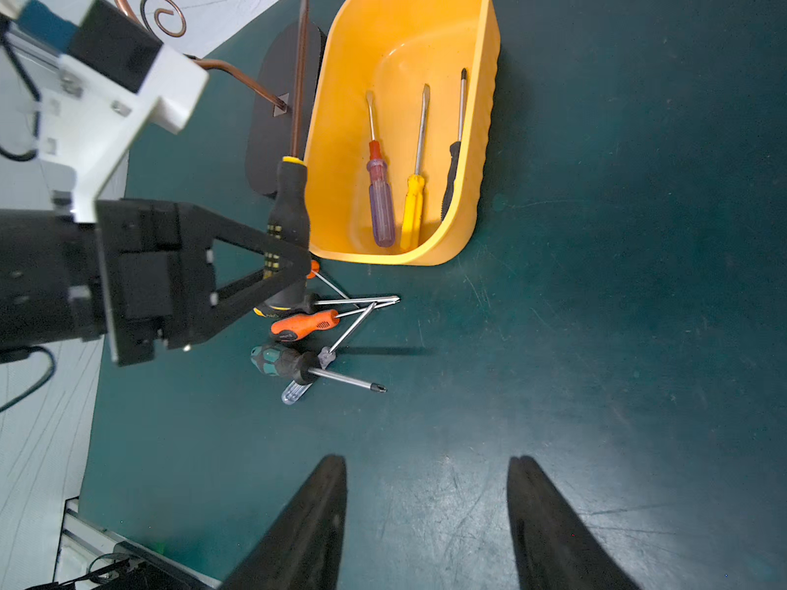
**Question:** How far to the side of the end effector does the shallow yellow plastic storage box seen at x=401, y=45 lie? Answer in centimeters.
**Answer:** It comes to 1.5 centimeters left.

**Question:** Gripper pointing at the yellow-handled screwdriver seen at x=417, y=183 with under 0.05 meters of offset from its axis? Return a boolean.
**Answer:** True

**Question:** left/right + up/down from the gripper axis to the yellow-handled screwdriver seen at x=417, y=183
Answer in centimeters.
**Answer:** You'd move 0.3 centimeters right and 3.3 centimeters up.

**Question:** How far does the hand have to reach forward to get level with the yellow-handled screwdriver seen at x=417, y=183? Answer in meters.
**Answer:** 0.258 meters more.

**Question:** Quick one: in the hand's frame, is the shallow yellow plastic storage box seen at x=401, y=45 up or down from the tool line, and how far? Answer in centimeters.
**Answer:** Move 14.9 centimeters up.

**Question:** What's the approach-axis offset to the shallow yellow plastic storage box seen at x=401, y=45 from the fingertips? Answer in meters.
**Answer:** Estimated 0.365 meters.

